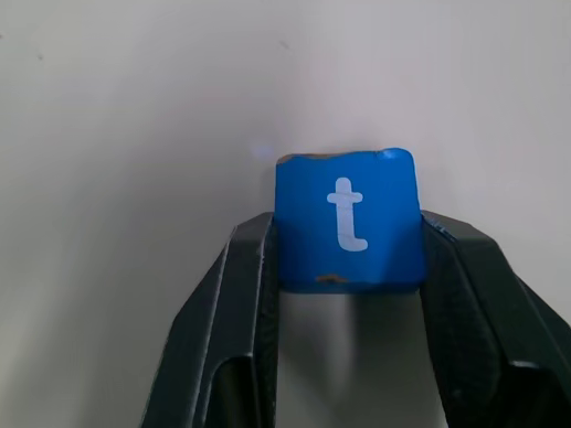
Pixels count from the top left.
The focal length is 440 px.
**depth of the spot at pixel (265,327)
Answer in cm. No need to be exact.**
Depth: 7 cm.

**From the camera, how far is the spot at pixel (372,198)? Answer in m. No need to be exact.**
Close to 0.10 m.

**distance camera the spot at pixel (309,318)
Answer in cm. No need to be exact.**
Close to 10 cm.

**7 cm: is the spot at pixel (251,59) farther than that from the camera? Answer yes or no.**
Yes.

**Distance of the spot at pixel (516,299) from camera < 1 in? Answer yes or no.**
No.

